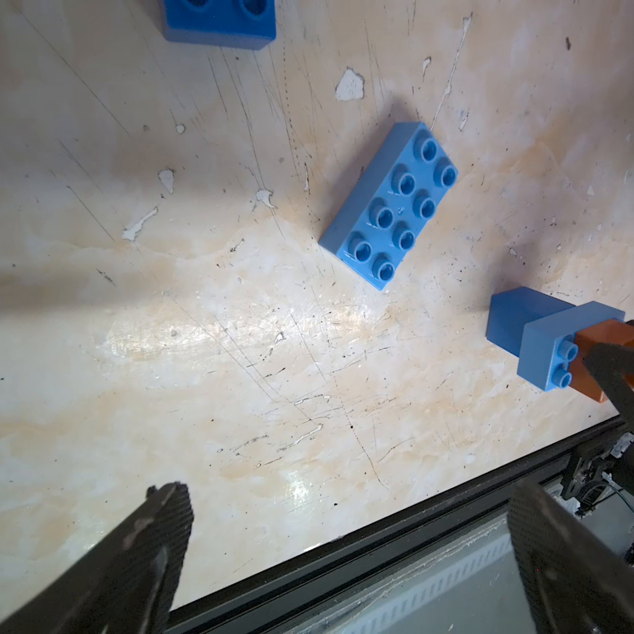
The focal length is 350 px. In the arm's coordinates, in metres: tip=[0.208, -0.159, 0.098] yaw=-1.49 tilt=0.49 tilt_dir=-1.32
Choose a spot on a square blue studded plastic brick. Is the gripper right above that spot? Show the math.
Square blue studded plastic brick: at (392, 203)
Where the gripper would land: (257, 351)
Error right in the image ≈ 0.059 m
Error up in the image ≈ 0.062 m
Image right, in the arm's axes = (cos(yaw), sin(yaw)) = (cos(-1.49), sin(-1.49)) = (0.081, -0.997)
Image up, in the arm's axes = (-sin(yaw), cos(yaw)) = (0.997, 0.081)
Move = error right × image right + error up × image up = 0.059 × (0.081, -0.997) + 0.062 × (0.997, 0.081) = (0.067, -0.054) m
New position = tip + move = (0.208, -0.159) + (0.067, -0.054) = (0.275, -0.213) m
Distance to move = √(0.067² + (-0.054)²) = 0.086 m
Lined up (within 0.02 m)? 0.086 ≥ 0.02, so no
